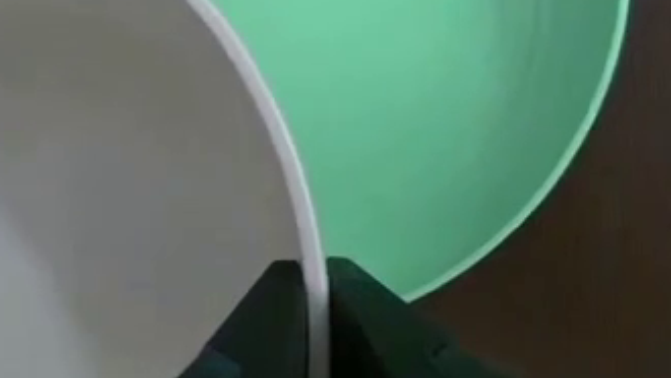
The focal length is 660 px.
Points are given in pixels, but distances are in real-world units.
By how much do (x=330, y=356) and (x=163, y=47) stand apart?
0.216ft

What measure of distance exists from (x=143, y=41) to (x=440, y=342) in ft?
0.263

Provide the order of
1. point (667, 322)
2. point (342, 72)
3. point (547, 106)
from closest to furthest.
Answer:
point (547, 106) < point (667, 322) < point (342, 72)

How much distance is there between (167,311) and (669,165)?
184 millimetres

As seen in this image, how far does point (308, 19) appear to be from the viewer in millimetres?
267

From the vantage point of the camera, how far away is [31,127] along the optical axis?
139mm

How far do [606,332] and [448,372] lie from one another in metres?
0.194

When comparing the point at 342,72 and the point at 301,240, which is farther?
the point at 342,72

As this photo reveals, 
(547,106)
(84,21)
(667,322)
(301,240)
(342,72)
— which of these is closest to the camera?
(301,240)

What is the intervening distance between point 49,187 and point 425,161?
5.59 inches

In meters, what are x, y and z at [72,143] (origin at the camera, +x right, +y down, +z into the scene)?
(-0.058, -0.010, 0.138)

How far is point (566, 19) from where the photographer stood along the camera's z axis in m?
0.217

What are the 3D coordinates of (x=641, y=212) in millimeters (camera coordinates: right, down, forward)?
(104, 8, 243)

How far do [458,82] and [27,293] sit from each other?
165 mm

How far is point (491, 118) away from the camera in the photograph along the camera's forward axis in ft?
0.758

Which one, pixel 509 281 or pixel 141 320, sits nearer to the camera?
pixel 141 320

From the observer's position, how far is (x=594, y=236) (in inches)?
9.66

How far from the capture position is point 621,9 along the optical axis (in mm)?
207

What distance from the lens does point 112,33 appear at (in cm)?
12.3

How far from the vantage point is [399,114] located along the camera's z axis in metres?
0.257

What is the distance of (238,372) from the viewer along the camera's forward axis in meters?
0.066

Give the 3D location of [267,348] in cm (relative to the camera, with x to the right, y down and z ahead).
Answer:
(-0.8, 1.7, 7.2)

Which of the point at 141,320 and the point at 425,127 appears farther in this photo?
the point at 425,127
